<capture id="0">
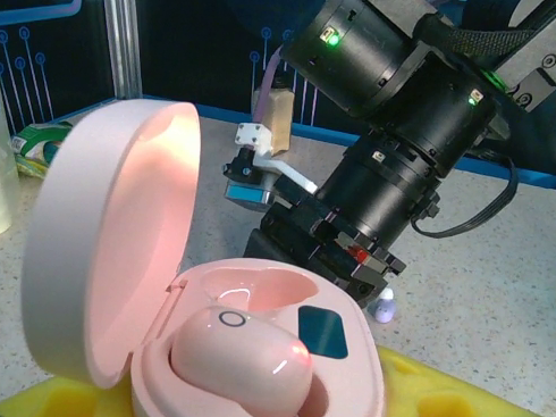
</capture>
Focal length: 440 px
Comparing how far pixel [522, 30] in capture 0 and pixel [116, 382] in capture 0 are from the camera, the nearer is pixel [116, 382] in capture 0.
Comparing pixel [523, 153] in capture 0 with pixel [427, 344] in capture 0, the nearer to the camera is pixel [427, 344] in capture 0.
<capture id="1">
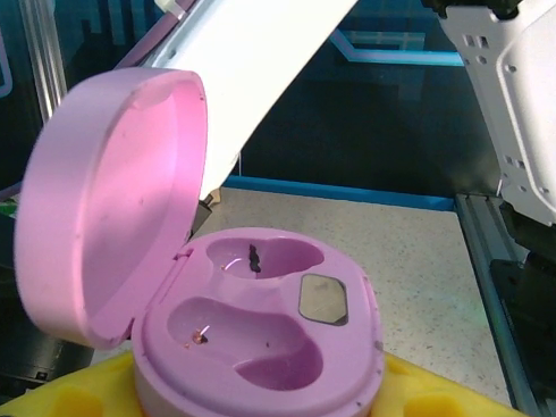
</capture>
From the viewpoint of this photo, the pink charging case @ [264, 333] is 7.7 centimeters away.
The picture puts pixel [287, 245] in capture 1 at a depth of 10.1 centimeters.
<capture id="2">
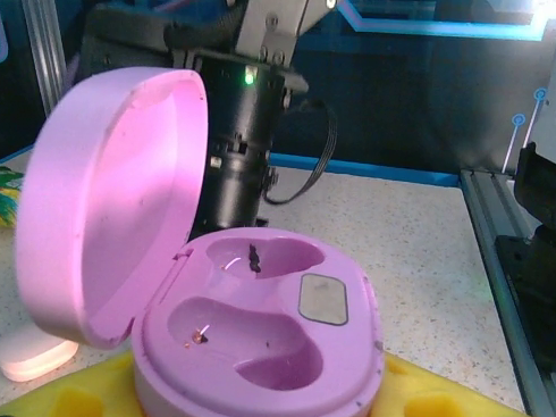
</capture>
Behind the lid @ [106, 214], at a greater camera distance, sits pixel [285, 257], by 2.8 centimeters.
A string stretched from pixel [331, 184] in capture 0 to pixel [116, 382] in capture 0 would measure 21.9 centimeters.
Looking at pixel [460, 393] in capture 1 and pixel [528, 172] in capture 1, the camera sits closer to pixel [460, 393] in capture 1.
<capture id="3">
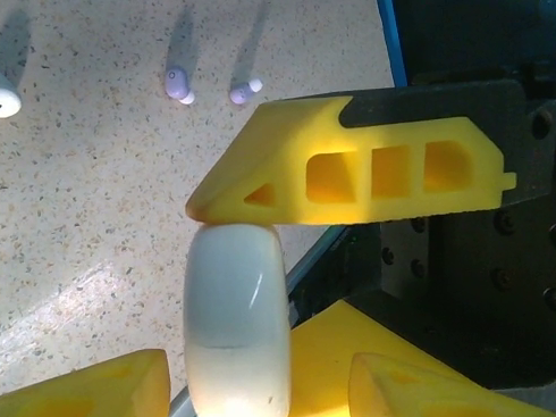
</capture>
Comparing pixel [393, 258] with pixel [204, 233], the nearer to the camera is pixel [204, 233].
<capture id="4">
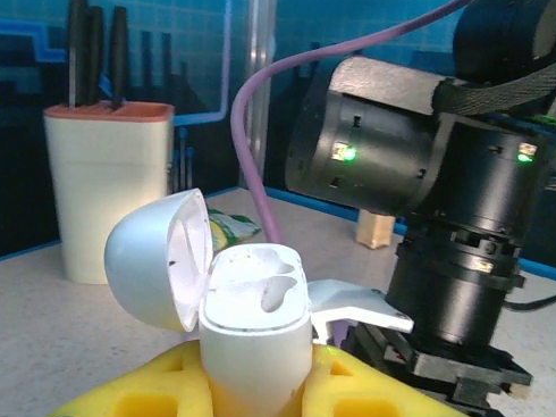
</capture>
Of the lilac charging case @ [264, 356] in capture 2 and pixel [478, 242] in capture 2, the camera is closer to the lilac charging case @ [264, 356] in capture 2.
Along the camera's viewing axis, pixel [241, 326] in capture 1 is 7.8 centimeters out.
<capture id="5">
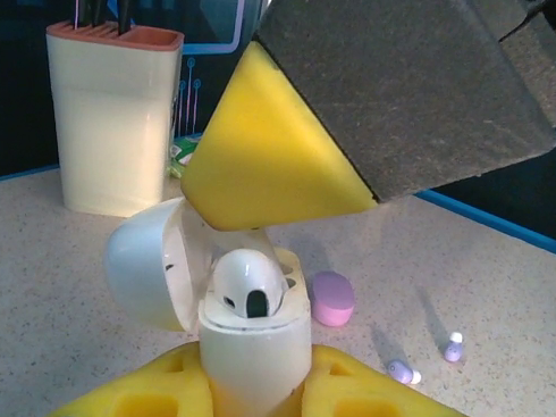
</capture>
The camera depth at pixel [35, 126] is 60.1 centimeters.
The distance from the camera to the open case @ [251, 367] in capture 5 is 7.6 centimeters.
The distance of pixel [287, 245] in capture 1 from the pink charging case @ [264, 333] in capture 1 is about 2.8 centimeters.
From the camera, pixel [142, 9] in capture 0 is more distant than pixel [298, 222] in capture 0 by 51.7 centimeters.
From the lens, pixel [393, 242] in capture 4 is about 72.1 centimeters away.
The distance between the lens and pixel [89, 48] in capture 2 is 24.1 centimeters.
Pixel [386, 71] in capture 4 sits 19.8 centimeters from the camera.
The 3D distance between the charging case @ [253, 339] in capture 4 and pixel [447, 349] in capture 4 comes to 16.9 centimeters.
